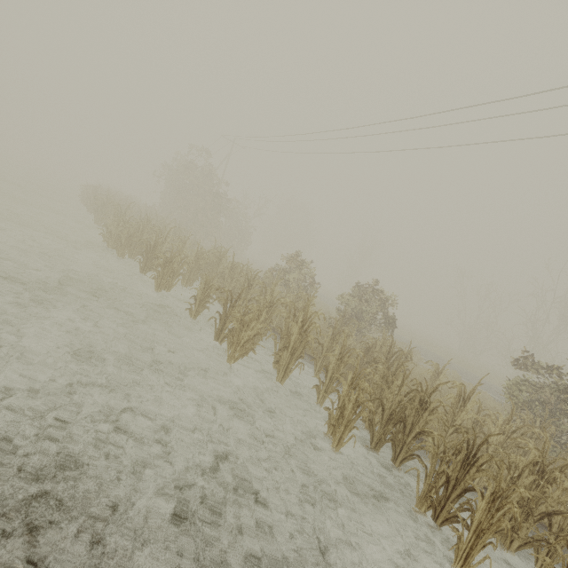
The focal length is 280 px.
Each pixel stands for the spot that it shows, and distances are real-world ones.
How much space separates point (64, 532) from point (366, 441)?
465cm

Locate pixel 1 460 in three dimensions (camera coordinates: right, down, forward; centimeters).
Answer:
(-243, 151, 244)

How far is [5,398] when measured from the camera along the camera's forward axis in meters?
3.02

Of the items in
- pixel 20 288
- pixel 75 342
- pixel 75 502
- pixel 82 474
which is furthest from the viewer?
pixel 20 288

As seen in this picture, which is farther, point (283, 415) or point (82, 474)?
point (283, 415)

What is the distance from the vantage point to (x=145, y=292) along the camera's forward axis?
8.42 meters

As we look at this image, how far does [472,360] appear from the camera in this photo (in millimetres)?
34156

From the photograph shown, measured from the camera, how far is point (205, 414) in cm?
418

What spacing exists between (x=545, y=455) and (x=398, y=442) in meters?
1.92

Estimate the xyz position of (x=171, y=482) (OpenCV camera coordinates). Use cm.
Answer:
(-115, 203, 291)

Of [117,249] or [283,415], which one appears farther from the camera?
[117,249]

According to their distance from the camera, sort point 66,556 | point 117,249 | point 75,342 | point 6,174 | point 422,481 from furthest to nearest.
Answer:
point 6,174, point 117,249, point 422,481, point 75,342, point 66,556

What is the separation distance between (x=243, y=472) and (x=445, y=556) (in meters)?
2.70

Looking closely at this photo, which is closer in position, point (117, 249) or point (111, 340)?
point (111, 340)

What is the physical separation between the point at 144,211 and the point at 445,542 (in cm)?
2274

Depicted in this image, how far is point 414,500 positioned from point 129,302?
23.2 ft

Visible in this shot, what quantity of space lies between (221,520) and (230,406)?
1938mm

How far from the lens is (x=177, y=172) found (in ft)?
78.9

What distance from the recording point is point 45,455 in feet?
8.63

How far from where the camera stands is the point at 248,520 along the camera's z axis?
2869mm

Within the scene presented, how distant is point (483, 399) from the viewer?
11.4 m

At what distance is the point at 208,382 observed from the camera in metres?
5.04
